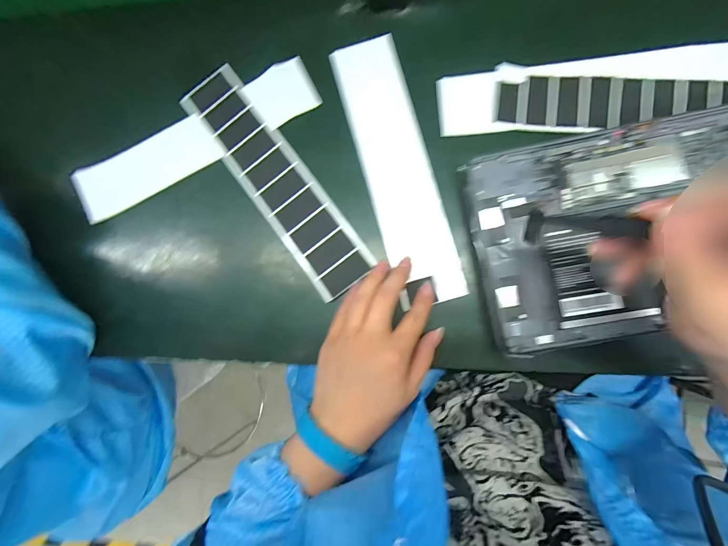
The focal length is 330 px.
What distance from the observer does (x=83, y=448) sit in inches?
18.93

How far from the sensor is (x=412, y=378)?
27.2 cm

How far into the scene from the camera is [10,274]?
292 mm

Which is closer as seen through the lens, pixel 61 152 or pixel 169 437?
pixel 61 152

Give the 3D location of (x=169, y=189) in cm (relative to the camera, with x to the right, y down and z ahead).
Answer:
(-20.6, -8.8, 34.7)

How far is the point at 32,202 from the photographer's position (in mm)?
376

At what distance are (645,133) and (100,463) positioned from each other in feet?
2.627

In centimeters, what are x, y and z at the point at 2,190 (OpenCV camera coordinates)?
(-39.7, -9.0, 36.1)

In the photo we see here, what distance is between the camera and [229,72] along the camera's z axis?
0.342m

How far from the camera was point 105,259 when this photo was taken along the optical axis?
0.354m

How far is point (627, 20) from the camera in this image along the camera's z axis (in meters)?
0.328

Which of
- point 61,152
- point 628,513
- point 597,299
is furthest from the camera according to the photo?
point 61,152

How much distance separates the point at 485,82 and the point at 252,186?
0.246m

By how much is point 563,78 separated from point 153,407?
0.769m

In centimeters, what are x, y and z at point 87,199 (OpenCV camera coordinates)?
(-28.7, -7.7, 34.0)

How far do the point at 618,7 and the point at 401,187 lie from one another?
28.1 centimetres

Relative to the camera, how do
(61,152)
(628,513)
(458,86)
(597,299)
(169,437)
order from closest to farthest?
(628,513), (597,299), (458,86), (61,152), (169,437)

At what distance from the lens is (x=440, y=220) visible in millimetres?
309

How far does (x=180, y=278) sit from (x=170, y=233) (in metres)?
0.048

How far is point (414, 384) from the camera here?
0.895 feet

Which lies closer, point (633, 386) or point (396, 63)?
point (396, 63)

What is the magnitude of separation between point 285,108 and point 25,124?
1.053 feet
